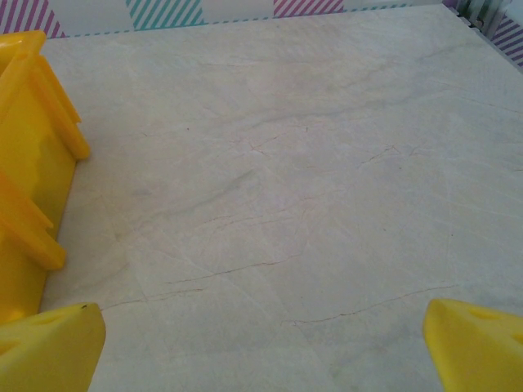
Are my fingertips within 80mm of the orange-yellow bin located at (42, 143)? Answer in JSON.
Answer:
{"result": false}
